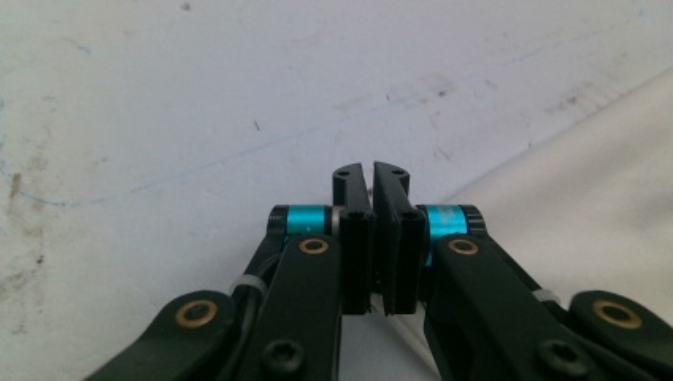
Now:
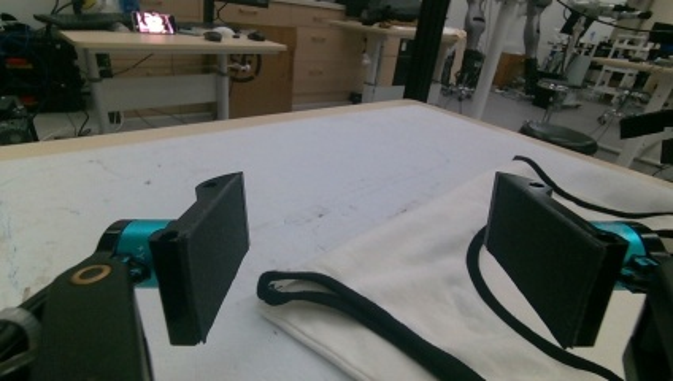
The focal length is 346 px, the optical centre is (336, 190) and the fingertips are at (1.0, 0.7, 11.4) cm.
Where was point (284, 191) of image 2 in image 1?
[386, 44]
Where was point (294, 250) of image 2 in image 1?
[402, 151]
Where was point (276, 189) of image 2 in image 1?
[374, 40]
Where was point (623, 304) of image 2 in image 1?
out of view
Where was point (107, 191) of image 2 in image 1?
[128, 16]
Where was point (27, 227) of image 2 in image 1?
[19, 68]
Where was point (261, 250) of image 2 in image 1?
[351, 146]
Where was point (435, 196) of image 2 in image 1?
[622, 80]
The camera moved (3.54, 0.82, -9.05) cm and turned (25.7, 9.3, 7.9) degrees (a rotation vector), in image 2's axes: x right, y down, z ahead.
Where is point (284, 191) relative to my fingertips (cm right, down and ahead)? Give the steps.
Same point in image 1: (386, 44)
Lens distortion: small
With the camera's turn undone = (386, 44) rotated by (-25.7, -9.3, -7.9) degrees = (319, 206)
Parallax in x = 319 - 284 = 35 px
Pixels from centre = 319 - 336 = -17 px
Depth = (focal length * move right - pixels from centre * move ahead) / parallax = (346 * 3.54 - (-17) * (-9.05)) / 35 = (1224.84 - 153.85) / 35 = 1070.99 / 35 = 30.6 cm
Right of the camera = (x - centre x) * depth / focal length = (284 - 336) * 30.6 / 346 = -4.6 cm
Down from the camera = (y - centre y) * depth / focal length = (191 - 190) * 30.6 / 346 = 0.1 cm
From the fingertips = (right, down, depth) - fingertips = (-4.6, 0.1, 30.6) - (1.0, 0.7, 11.4) = (-5.6, -0.6, 19.2) cm
Between the fingers? no
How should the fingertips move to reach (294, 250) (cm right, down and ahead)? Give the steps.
Same point in image 1: (402, 151)
Lens distortion: small
With the camera's turn undone = (402, 151) rotated by (-25.7, -9.3, -7.9) degrees = (351, 305)
Parallax in x = 351 - 294 = 57 px
Pixels from centre = 351 - 336 = 15 px
Depth = (focal length * move right - pixels from centre * move ahead) / parallax = (346 * 3.54 - 15 * (-9.05)) / 57 = (1224.84 - (-135.75)) / 57 = 1360.59 / 57 = 23.9 cm
Right of the camera = (x - centre x) * depth / focal length = (294 - 336) * 23.9 / 346 = -2.9 cm
Down from the camera = (y - centre y) * depth / focal length = (250 - 190) * 23.9 / 346 = 4.1 cm
From the fingertips = (right, down, depth) - fingertips = (-2.9, 4.1, 23.9) - (1.0, 0.7, 11.4) = (-3.9, 3.4, 12.5) cm
Between the fingers? no
